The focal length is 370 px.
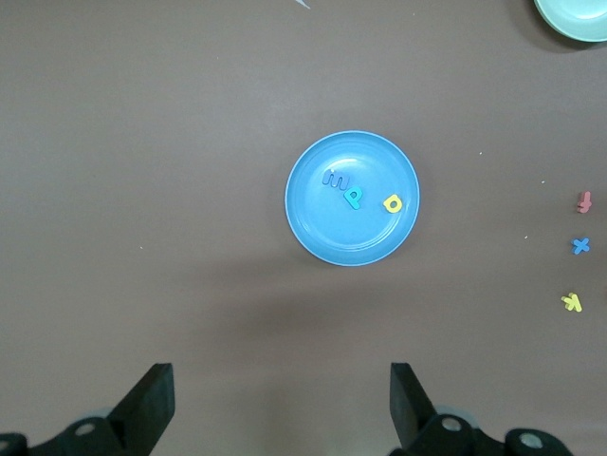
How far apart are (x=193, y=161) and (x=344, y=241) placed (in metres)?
0.26

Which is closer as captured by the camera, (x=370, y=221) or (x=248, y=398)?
(x=370, y=221)

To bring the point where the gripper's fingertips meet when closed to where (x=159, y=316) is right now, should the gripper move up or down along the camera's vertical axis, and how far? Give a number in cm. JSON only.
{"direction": "down", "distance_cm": 7.3}

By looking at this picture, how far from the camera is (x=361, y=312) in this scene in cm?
59.3

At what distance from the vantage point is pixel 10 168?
1.764ft

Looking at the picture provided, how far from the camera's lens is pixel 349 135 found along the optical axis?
52.6cm

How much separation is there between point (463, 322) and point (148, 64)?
24.58 inches

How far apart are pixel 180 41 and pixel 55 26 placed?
6.76 inches

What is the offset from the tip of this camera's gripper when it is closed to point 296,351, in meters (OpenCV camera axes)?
(-0.006, 0.132, 0.437)

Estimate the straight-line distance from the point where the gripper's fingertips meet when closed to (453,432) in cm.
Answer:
8.2

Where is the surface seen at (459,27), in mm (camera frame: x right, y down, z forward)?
(220, -294, 523)

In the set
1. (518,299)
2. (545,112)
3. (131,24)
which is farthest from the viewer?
(518,299)

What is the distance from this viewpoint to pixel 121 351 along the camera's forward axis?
593 millimetres

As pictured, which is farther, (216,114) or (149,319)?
(149,319)

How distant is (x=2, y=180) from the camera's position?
540 millimetres

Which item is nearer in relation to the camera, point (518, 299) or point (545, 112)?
point (545, 112)

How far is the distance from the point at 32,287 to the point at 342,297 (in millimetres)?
487

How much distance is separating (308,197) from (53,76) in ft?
1.32

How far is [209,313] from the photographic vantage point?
1.921 ft

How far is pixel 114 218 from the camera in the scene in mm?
555

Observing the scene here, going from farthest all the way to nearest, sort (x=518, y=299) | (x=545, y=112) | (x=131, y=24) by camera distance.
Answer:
(x=518, y=299) > (x=545, y=112) > (x=131, y=24)

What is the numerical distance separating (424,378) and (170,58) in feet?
2.09

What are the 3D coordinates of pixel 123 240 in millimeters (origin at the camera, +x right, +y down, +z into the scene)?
(-280, 13, 561)

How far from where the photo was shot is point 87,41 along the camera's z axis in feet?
1.68

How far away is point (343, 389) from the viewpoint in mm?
616

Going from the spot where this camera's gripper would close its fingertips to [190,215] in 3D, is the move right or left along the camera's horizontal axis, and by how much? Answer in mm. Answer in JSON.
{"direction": "left", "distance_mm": 166}

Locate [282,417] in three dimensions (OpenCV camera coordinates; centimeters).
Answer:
(-4.1, 31.5, 62.2)
